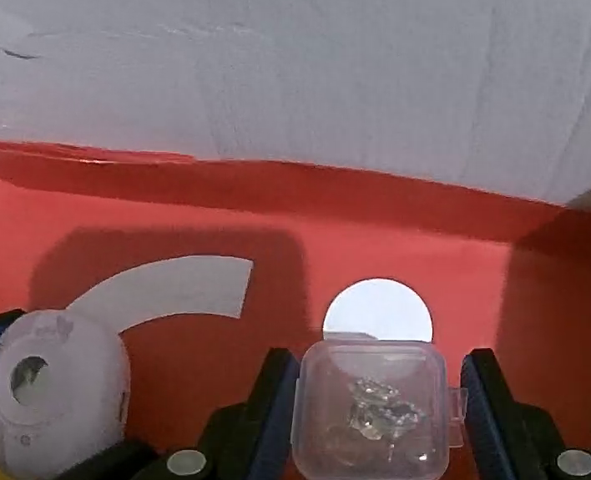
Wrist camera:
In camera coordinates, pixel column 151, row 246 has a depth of 173 millimeters.
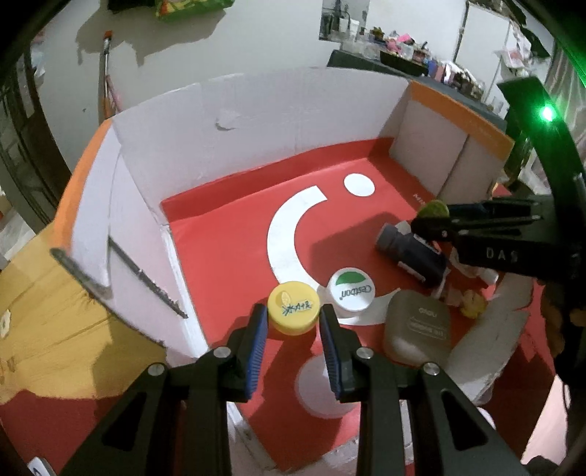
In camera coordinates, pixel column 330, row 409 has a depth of 94 millimeters.
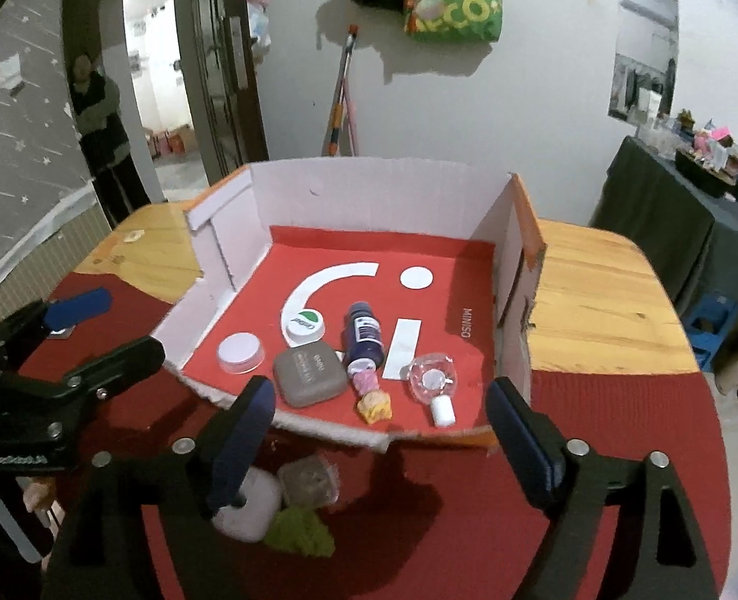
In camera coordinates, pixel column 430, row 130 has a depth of 1129 millimeters.
